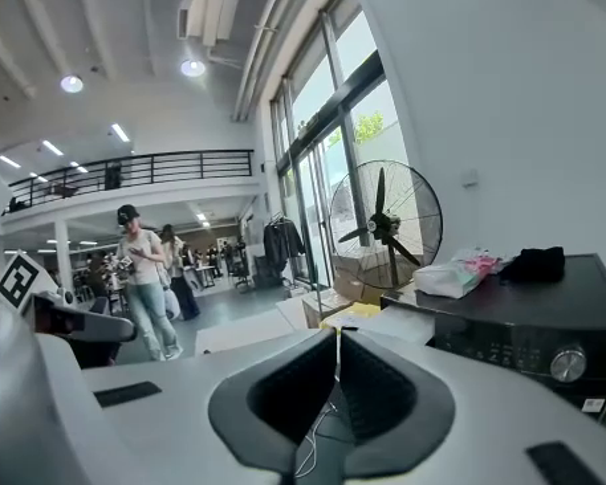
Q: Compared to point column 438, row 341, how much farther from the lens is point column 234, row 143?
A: 468cm
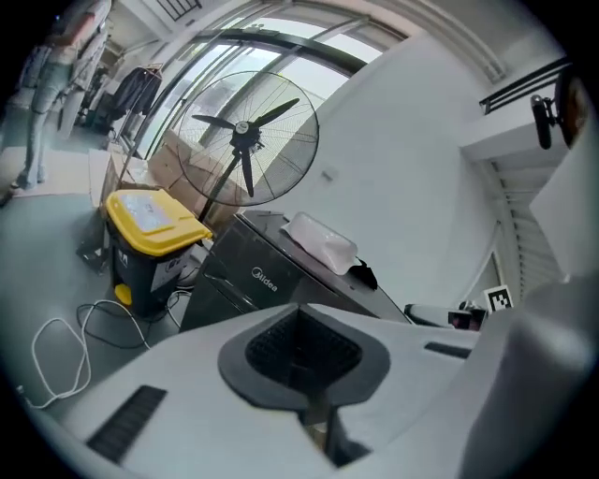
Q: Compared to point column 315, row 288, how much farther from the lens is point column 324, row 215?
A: 77cm
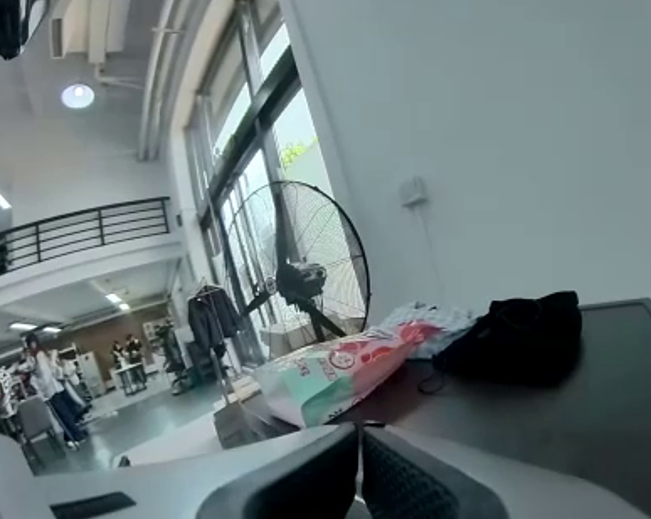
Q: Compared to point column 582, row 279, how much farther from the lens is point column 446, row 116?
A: 25cm
